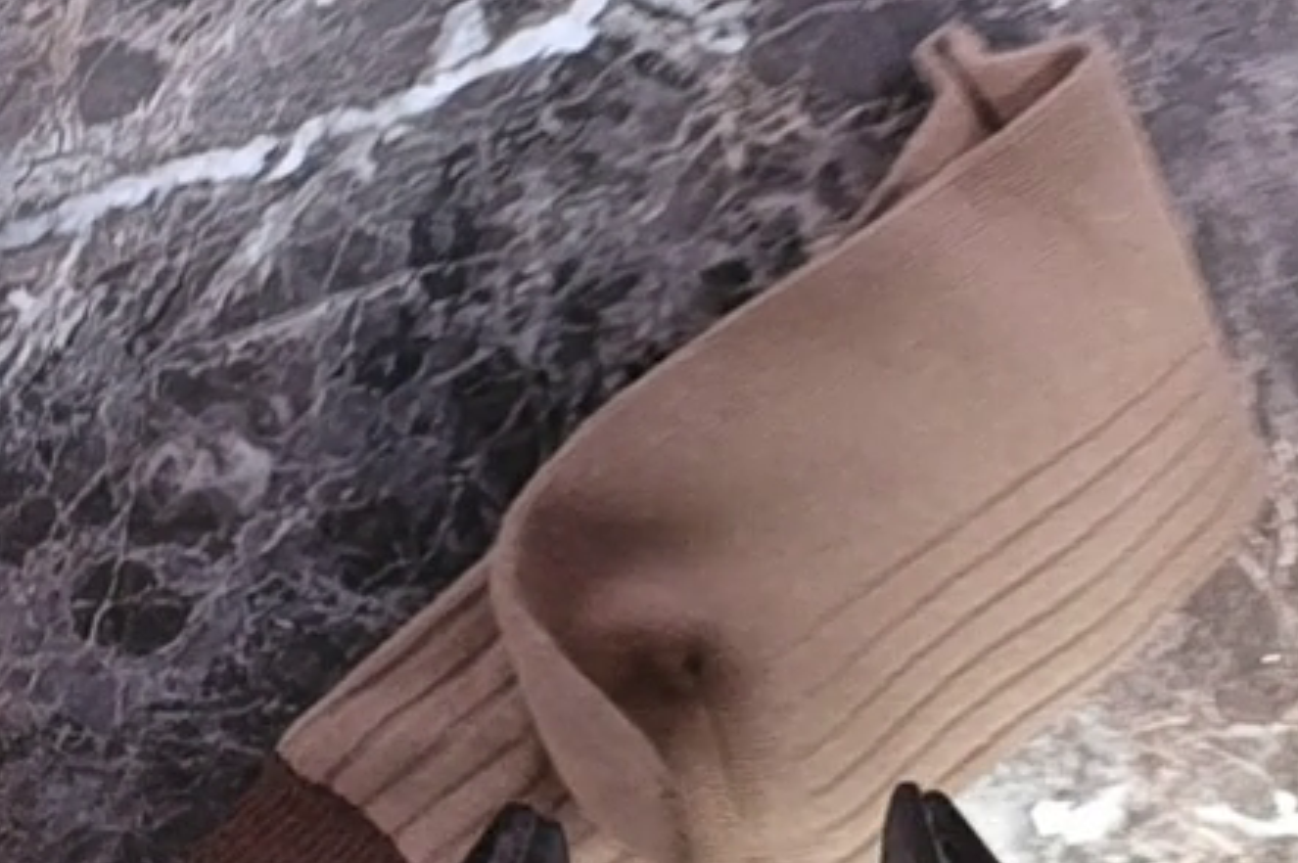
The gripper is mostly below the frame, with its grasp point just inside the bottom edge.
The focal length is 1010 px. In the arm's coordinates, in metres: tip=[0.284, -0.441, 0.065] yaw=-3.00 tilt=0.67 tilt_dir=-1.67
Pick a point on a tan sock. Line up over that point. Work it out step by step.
Tan sock: pixel (817, 570)
Going straight down, the gripper lands at: (682, 773)
Offset right in the image ~ 0.021 m
Offset up in the image ~ 0.025 m
Image right, in the arm's axes = (cos(yaw), sin(yaw)) = (cos(-3.00), sin(-3.00)) = (-0.990, -0.141)
Image up, in the arm's axes = (-sin(yaw), cos(yaw)) = (0.141, -0.990)
Move = offset right * image right + offset up * image up = 0.021 * (-0.990, -0.141) + 0.025 * (0.141, -0.990) = (-0.017, -0.028) m
New position = tip + move = (0.284, -0.441) + (-0.017, -0.028) = (0.267, -0.469) m
Distance to move = sqrt((-0.017)**2 + (-0.028)**2) = 0.033 m
Lined up before the move (within 0.02 m)? 0.033 >= 0.02, so no
